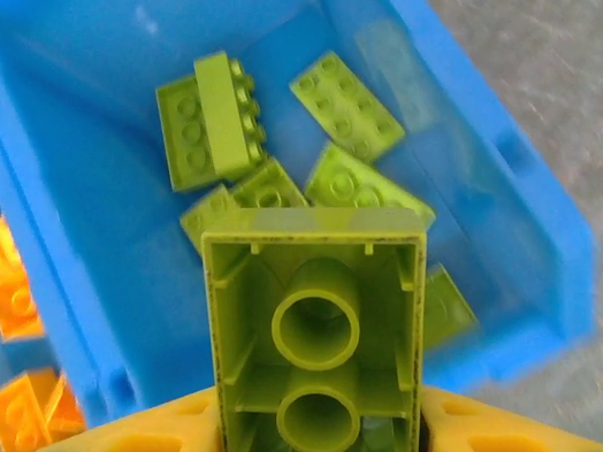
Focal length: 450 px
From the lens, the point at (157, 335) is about 6.6in away.
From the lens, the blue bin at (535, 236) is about 5.1in away.
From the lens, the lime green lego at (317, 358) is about 2.9in away.
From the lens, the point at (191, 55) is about 10.2in away.
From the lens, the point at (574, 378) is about 8.2in away.
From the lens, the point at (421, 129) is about 8.9in away.
